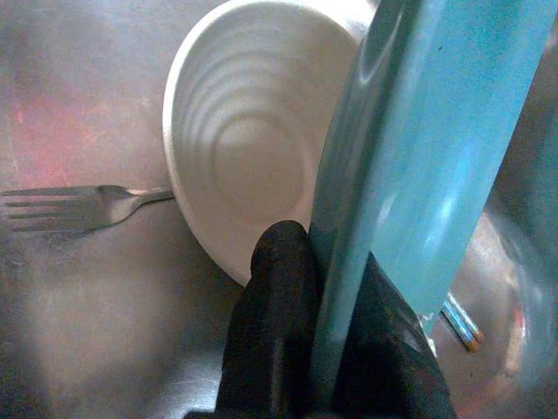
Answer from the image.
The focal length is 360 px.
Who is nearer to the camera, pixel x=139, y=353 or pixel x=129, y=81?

Going with pixel x=139, y=353.

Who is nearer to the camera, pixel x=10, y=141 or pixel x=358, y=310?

Going with pixel x=358, y=310.

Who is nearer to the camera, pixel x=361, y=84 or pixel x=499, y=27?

Going with pixel x=361, y=84.

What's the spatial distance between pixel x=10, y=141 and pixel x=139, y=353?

About 0.112 m.

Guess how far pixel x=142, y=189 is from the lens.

The depth is 0.179 m.

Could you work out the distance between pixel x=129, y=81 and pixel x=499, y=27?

Straight line: 0.180 m.

